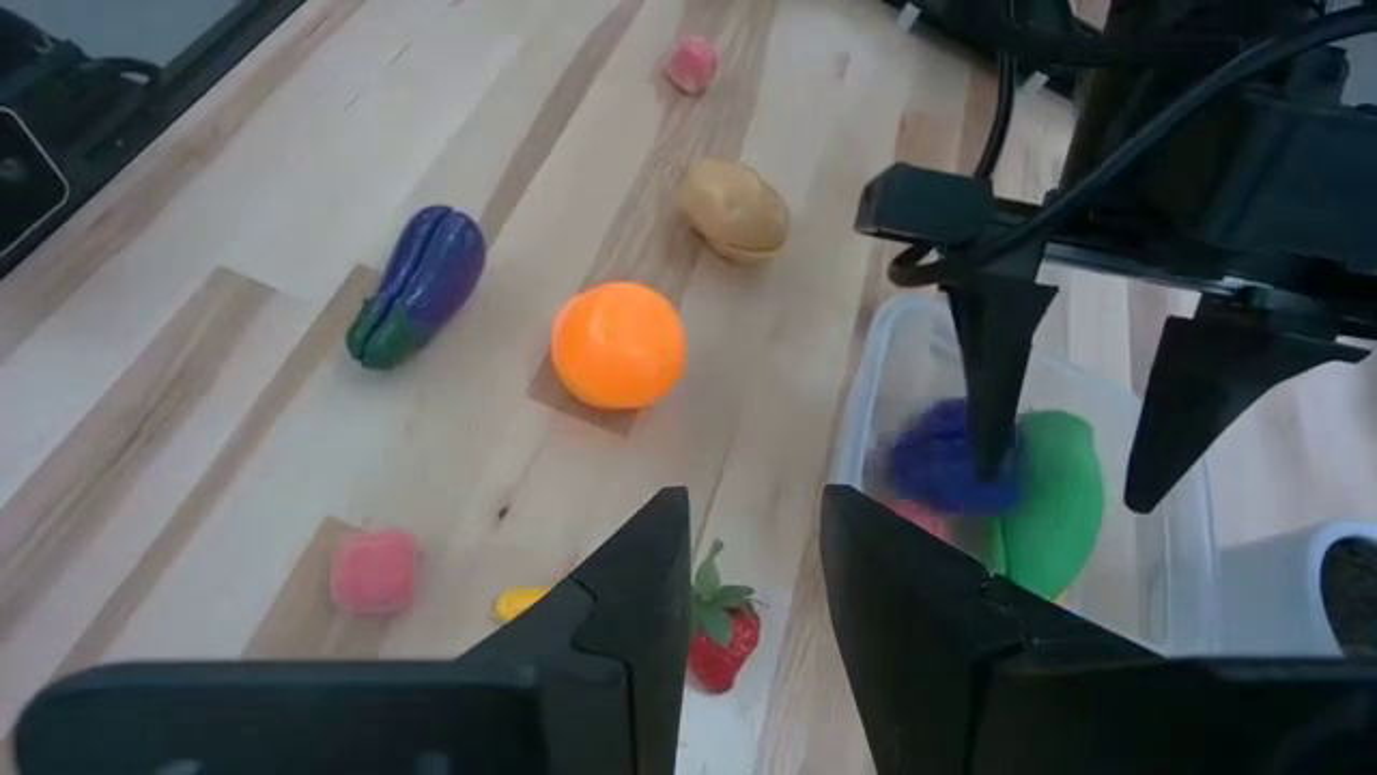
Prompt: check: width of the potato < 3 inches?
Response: yes

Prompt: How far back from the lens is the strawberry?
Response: 9.6 inches from the camera.

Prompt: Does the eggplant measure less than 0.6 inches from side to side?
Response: no

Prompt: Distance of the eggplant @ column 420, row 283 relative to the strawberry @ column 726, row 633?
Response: My estimate is 6.8 inches.

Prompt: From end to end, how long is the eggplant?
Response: Roughly 2.7 inches at its longest.

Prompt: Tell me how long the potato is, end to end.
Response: Roughly 2.3 inches at its longest.

